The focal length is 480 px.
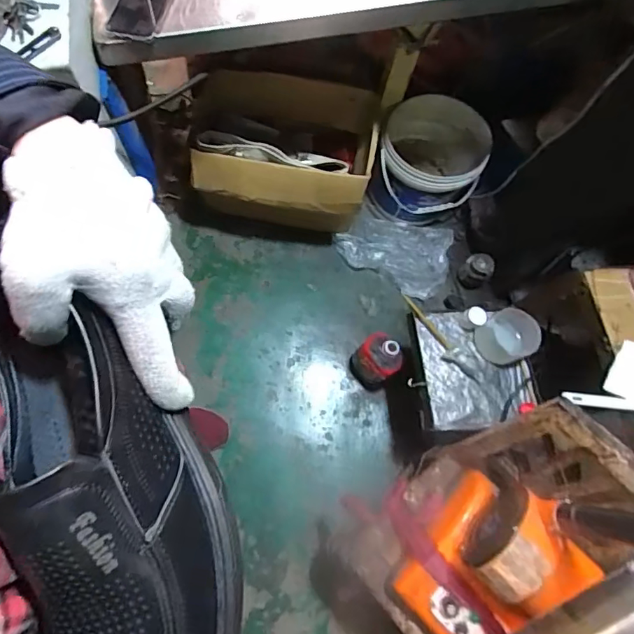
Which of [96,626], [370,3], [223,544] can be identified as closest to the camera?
[96,626]

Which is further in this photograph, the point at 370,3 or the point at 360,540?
the point at 360,540

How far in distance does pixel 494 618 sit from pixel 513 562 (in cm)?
16.4

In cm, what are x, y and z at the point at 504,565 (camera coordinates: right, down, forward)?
(23.0, 30.2, 71.2)

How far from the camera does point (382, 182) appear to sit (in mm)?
1293

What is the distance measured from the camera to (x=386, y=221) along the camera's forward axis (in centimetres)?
143.3

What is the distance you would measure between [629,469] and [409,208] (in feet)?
2.566

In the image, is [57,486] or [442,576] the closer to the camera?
[57,486]

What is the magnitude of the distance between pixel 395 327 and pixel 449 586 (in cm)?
63.5

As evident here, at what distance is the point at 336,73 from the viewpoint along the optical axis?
1.315 meters

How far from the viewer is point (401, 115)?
129.2 centimetres

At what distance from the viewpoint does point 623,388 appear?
2.735 ft

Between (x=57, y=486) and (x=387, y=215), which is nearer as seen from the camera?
(x=57, y=486)

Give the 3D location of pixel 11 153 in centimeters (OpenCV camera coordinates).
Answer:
(-15.3, -8.2, 21.0)

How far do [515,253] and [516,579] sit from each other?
2.567 ft

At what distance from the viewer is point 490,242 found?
127.3cm

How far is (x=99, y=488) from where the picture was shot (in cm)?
23.5

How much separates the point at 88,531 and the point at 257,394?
1.030 metres

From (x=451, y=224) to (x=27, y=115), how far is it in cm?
139.5

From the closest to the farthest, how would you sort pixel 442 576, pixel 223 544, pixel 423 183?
pixel 223 544 < pixel 442 576 < pixel 423 183

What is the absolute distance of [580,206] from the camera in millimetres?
1090

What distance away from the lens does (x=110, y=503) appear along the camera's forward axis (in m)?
0.239

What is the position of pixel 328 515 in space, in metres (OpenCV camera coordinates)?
(0.013, 0.418, 1.156)
